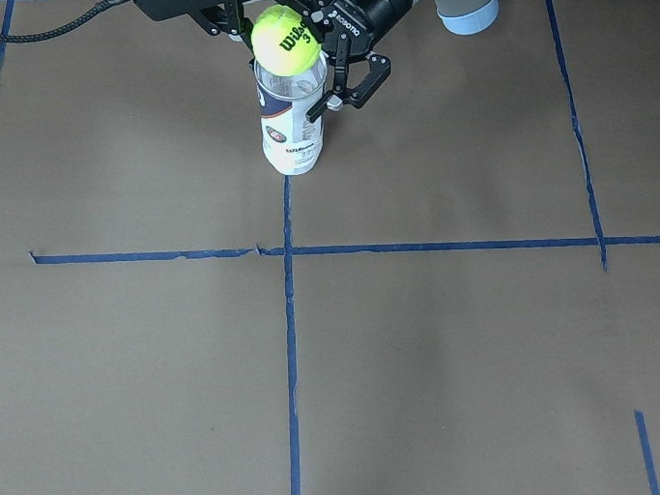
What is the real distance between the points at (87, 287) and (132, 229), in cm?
8.7
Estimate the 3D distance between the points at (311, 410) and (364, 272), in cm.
17.4
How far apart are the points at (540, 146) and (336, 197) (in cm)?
29.2
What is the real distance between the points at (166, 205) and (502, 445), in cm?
49.1
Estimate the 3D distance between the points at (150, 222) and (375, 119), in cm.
32.9
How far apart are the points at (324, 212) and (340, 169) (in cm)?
6.5
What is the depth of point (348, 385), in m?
0.77
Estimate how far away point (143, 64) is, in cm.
93.2
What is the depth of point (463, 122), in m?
0.92
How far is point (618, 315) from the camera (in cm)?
81.6
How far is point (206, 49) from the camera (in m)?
0.95
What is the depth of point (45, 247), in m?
0.82
